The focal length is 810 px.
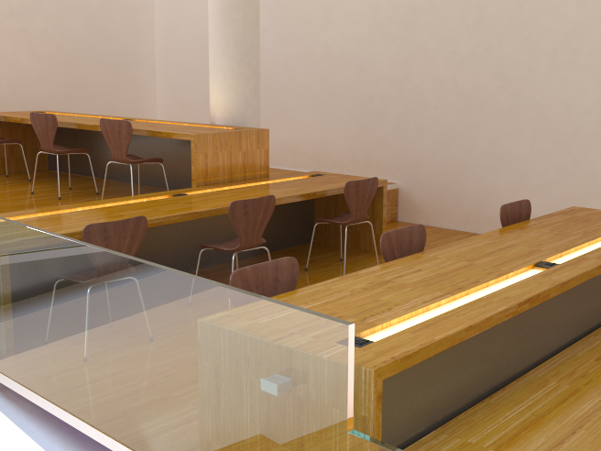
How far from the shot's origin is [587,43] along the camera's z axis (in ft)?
21.0

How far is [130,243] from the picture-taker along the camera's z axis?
4.29 meters

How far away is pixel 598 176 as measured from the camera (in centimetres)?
648

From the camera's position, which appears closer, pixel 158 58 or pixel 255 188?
pixel 255 188

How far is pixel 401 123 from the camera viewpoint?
7722 mm

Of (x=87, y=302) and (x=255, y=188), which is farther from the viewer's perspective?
(x=255, y=188)

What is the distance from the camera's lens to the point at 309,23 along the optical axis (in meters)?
8.32

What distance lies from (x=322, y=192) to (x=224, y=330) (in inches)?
126

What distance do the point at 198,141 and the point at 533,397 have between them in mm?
3598

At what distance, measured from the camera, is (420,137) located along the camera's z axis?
7.60 metres

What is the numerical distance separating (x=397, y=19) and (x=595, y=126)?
2.20 metres

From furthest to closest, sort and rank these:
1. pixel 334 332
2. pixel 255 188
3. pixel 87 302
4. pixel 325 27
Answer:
pixel 325 27, pixel 255 188, pixel 87 302, pixel 334 332

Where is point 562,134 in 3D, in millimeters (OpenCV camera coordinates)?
(2184, -762, 6644)

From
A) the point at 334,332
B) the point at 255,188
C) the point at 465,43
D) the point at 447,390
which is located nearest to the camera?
the point at 334,332

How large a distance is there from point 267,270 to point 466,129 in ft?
14.4

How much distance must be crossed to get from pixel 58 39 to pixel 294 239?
4065 millimetres

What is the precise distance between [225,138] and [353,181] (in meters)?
1.09

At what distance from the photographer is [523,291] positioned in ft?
10.5

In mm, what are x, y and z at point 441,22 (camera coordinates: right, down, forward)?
(1274, -1840, 7273)

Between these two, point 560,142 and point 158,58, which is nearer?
point 560,142

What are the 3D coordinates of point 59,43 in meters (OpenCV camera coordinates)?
(-2.63, -1.99, 9.07)

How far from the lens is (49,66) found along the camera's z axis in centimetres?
901

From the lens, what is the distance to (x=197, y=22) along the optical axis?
9433 millimetres
